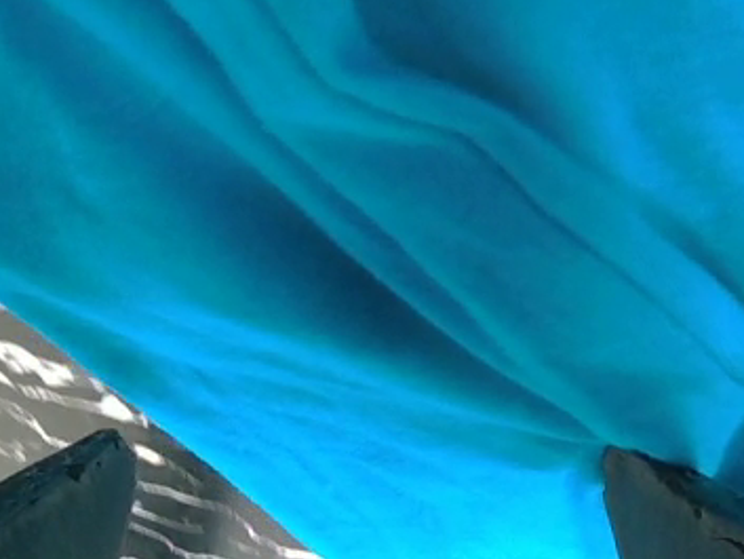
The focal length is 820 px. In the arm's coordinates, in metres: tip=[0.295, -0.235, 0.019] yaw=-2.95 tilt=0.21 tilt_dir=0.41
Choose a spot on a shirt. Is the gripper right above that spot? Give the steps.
Shirt: pixel (401, 104)
Going straight down, the gripper lands at: (375, 434)
Error right in the image: about 0.002 m
Error up in the image: about 0.066 m
Image right, in the arm's axes = (cos(yaw), sin(yaw)) = (cos(-2.95), sin(-2.95)) = (-0.982, -0.190)
Image up, in the arm's axes = (-sin(yaw), cos(yaw)) = (0.190, -0.982)
Move = error right * image right + error up * image up = 0.002 * (-0.982, -0.190) + 0.066 * (0.190, -0.982) = (0.011, -0.065) m
New position = tip + move = (0.295, -0.235) + (0.011, -0.065) = (0.306, -0.300) m
Length of the move = sqrt(0.011^2 + (-0.065)^2) = 0.066 m
Lined up (within 0.02 m)? 0.066 >= 0.02, so no
